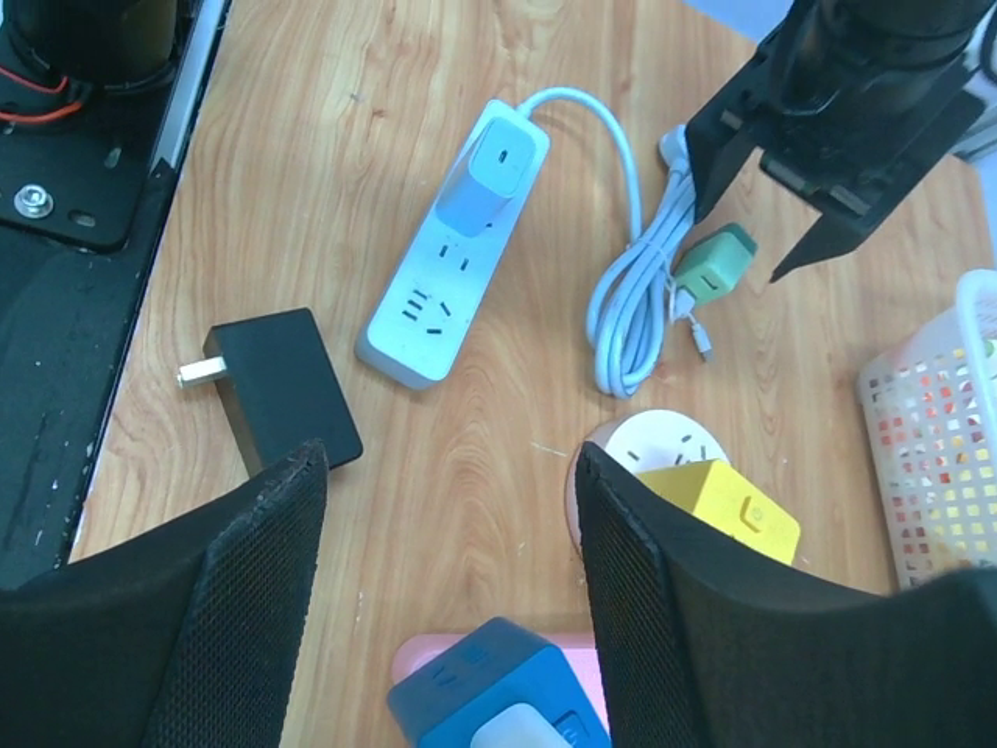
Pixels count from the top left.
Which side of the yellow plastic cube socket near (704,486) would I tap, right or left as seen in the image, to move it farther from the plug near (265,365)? left
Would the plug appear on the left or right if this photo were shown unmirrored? left
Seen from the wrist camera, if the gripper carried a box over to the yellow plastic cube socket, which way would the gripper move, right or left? right
